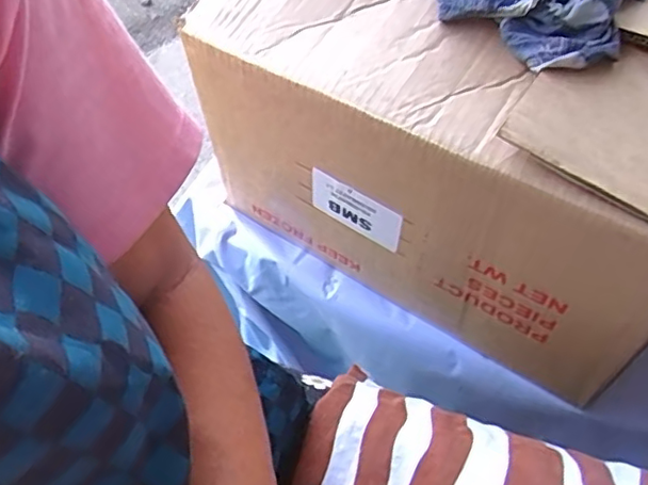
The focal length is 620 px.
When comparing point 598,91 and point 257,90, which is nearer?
point 598,91

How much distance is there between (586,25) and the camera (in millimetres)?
362

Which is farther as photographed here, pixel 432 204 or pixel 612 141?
pixel 432 204

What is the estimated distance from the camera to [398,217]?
42.8 cm

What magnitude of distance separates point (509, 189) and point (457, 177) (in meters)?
0.03

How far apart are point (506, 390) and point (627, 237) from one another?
0.22 meters

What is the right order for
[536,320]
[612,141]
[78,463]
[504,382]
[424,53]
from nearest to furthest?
1. [78,463]
2. [612,141]
3. [424,53]
4. [536,320]
5. [504,382]

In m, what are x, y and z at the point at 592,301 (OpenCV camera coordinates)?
(0.162, 0.034, 0.376)

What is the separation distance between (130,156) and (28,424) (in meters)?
0.12

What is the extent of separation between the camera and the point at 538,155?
328 millimetres

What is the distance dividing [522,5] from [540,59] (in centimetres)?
3.7

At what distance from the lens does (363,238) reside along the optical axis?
47.8cm

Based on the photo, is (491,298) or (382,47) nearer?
(382,47)

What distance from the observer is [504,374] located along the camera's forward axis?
50.4 centimetres

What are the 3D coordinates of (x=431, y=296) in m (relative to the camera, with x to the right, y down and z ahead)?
(0.084, 0.041, 0.489)

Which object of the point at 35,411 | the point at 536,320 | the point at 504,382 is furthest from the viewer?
the point at 504,382

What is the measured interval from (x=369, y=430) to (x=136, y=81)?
20.5 cm

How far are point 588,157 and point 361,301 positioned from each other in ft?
0.85

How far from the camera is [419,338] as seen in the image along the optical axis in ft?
1.72

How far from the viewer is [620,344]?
396mm

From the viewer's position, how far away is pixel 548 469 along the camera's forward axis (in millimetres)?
306

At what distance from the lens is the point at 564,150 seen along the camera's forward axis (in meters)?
0.32

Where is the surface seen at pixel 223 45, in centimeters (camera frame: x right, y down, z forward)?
(-6.8, -13.3, 40.5)
